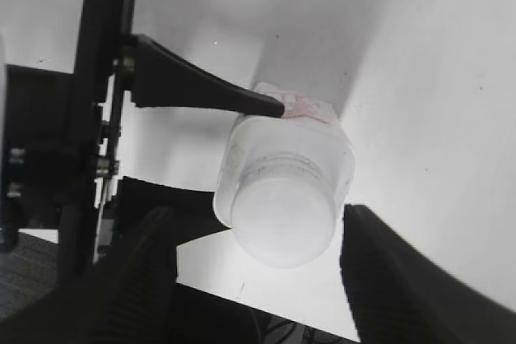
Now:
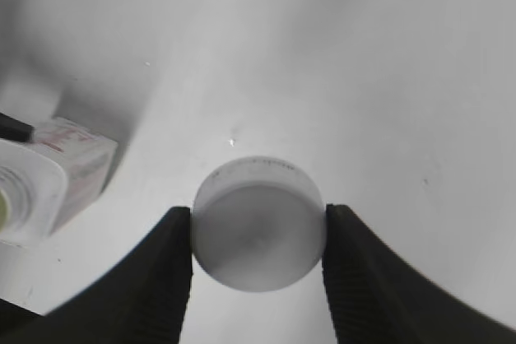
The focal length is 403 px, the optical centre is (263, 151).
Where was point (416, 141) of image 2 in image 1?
out of view
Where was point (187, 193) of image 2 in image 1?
[415, 154]
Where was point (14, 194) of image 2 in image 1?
[330, 190]
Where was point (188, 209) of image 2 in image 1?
on the gripper
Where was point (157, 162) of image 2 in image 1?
[375, 121]
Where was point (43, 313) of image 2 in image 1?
[257, 305]
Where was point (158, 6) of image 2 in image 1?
out of view
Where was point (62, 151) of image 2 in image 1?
[327, 122]
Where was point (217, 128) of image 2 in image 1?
[453, 66]
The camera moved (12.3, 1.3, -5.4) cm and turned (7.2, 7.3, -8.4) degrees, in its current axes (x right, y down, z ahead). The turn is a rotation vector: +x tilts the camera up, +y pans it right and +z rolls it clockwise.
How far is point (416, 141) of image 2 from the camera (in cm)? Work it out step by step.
In image 1: out of view, so can't triangulate
Depth: about 31.9 cm
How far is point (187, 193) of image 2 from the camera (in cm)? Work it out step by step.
In image 1: (415, 154)
Lens distortion: small
With the camera's turn undone = (415, 154) rotated by (-7.2, -7.3, 8.4) degrees = (355, 222)
Shift in x = 355 - 187 = 168 px
Pixels from centre = 355 - 263 = 92 px
Depth = (focal length * move right - pixels from centre * move ahead) / shift = (403 * 12.3 - 92 * (-5.4)) / 168 = (4956.9 - (-496.8)) / 168 = 5453.7 / 168 = 32.5 cm
